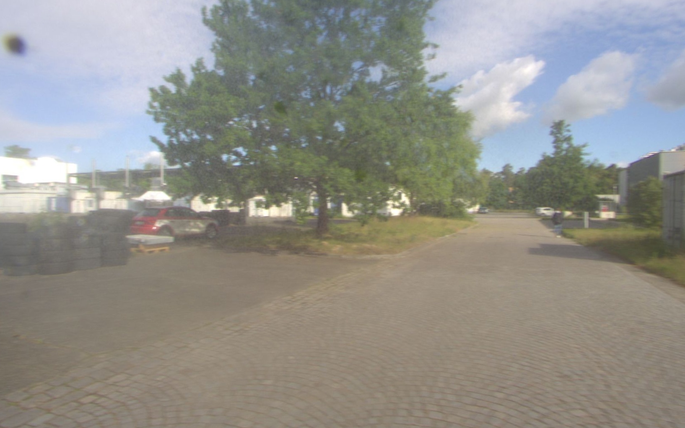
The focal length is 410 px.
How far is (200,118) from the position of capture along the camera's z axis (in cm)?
1277

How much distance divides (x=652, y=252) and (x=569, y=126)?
55.3m

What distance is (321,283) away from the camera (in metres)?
8.52

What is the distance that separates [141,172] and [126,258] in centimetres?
6554

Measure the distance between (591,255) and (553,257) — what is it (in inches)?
68.6

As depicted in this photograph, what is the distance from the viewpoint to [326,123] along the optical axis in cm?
1409

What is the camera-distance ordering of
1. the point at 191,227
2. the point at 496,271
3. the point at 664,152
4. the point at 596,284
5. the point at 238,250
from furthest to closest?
1. the point at 664,152
2. the point at 191,227
3. the point at 238,250
4. the point at 496,271
5. the point at 596,284

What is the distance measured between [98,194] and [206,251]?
242ft

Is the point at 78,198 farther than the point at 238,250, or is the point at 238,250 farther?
the point at 78,198

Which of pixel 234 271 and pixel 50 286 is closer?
pixel 50 286

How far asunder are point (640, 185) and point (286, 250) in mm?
23787

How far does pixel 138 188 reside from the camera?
70.5 meters

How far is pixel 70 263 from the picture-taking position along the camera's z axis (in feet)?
30.0

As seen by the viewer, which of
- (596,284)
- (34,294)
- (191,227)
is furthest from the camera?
(191,227)

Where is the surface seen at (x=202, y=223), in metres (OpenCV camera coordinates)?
(-6.20, 0.42, 18.00)

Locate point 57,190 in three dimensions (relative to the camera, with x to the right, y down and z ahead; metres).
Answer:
(-54.26, -4.31, 76.20)

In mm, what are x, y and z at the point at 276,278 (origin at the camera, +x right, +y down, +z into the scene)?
(-1426, 1333, 8872)

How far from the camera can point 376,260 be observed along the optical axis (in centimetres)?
1249

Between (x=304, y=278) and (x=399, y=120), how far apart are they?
6562mm

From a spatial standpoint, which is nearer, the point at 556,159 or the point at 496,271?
the point at 496,271

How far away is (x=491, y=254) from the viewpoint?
46.1 ft

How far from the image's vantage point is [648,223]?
24318 mm

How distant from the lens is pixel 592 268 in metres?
10.7
